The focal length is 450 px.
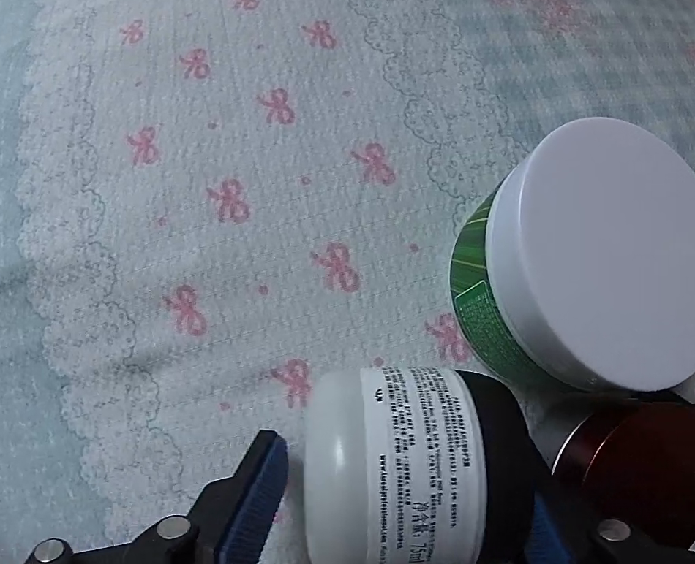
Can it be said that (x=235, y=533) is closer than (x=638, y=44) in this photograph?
Yes

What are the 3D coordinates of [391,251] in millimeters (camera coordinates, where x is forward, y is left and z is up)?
(137, -13, 9)

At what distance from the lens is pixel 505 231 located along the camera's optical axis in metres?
0.090

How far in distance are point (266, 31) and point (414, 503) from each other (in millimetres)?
166

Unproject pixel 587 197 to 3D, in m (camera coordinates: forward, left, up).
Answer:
(0.088, -0.052, 0.020)

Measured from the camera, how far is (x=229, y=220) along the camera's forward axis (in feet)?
0.448

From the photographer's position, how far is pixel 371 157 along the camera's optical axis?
14.4 cm

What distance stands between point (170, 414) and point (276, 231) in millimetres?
64

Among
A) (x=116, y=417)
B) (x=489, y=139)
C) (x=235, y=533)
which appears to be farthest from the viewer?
(x=489, y=139)

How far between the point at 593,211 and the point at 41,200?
17.3 cm

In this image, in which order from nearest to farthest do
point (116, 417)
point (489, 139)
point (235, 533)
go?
point (235, 533) → point (116, 417) → point (489, 139)

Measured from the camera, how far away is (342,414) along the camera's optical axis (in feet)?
0.292

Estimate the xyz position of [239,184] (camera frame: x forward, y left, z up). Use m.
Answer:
(0.140, 0.035, 0.031)

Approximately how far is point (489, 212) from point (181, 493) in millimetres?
118

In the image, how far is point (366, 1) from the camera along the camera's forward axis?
16.1cm

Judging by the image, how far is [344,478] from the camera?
8.1cm

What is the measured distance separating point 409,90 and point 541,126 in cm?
5.0

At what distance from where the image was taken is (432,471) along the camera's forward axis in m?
0.081

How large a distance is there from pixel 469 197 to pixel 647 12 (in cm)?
17.6

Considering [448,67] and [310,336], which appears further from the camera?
[448,67]

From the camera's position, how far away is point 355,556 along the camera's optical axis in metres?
0.080

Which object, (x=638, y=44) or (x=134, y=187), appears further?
(x=638, y=44)

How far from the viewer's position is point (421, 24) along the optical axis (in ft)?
0.521
